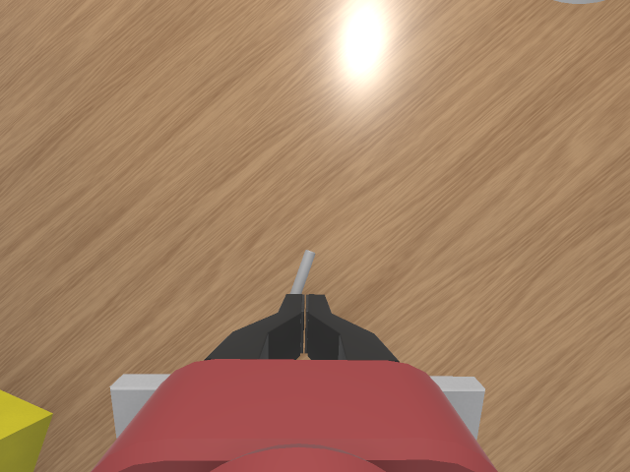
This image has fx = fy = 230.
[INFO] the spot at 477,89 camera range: 14.5 cm.
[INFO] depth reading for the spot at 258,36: 17.2 cm.
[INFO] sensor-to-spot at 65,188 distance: 17.7 cm.
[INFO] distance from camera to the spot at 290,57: 16.6 cm.
